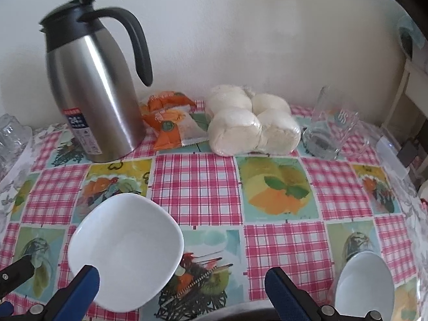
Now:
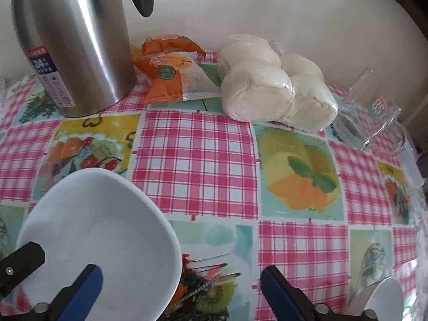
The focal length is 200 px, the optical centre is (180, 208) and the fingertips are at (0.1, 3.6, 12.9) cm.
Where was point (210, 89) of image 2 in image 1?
[200, 135]
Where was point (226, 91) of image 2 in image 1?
[211, 135]
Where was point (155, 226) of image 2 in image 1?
[170, 231]
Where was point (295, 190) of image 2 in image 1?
[271, 200]
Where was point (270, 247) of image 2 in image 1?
[255, 243]
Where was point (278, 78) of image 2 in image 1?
[245, 120]
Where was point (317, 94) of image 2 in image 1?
[279, 123]
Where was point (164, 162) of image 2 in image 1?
[171, 192]
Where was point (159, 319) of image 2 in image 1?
[172, 302]
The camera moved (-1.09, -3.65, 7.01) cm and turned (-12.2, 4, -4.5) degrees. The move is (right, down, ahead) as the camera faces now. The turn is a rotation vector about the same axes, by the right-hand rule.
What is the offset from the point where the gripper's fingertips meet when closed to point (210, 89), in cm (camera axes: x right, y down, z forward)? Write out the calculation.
Match in image 1: (200, 135)
Lens distortion: too large to triangulate
Depth: about 19.8 cm
Right of the camera: about 3.4 cm
Down from the camera: about -13.7 cm
From the fingertips = (right, down, depth) - fingertips = (3.4, -13.7, 19.8) - (0.1, 3.6, 12.9) = (3.3, -17.3, 6.9) cm
Is that point where the fingertips would close? no
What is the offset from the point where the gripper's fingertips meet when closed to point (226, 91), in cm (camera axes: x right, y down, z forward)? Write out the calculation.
Match in image 1: (211, 135)
Lens distortion: too large to triangulate
Depth: about 17.3 cm
Right of the camera: about 4.7 cm
Down from the camera: about -11.8 cm
From the fingertips = (right, down, depth) - fingertips = (4.7, -11.8, 17.3) - (0.1, 3.6, 12.9) = (4.6, -15.4, 4.4) cm
Is that point where the fingertips would close? no
